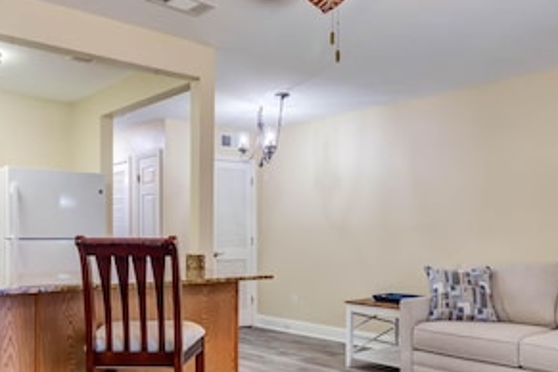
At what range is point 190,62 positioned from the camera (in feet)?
12.5

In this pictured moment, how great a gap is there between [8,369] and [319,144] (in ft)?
14.0

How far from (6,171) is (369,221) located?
130 inches

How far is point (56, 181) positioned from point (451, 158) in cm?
332

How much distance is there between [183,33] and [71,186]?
5.72 feet

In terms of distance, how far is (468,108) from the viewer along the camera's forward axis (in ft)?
16.2

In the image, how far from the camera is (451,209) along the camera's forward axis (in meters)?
4.99

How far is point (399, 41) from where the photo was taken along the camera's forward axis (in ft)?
12.4

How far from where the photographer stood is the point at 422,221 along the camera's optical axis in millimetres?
5197

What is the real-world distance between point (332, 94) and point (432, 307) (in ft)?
6.81

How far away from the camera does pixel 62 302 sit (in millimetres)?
2667

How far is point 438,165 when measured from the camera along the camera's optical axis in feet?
16.8

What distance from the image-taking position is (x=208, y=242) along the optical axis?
12.2 ft

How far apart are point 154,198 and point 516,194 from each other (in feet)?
12.0

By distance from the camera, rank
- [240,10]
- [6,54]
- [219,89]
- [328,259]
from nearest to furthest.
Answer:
1. [240,10]
2. [6,54]
3. [219,89]
4. [328,259]

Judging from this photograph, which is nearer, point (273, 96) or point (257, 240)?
point (273, 96)

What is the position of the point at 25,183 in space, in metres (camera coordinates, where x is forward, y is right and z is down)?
(4.36, -1.96, -0.01)

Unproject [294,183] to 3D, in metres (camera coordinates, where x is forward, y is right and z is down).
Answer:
(6.43, 0.17, -0.01)

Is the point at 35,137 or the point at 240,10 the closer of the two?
the point at 240,10

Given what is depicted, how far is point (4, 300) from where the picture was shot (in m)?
2.52

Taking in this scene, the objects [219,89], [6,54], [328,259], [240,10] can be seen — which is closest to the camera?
[240,10]

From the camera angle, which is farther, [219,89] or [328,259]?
[328,259]

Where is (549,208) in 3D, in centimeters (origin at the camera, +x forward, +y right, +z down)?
(436, 205, 18)
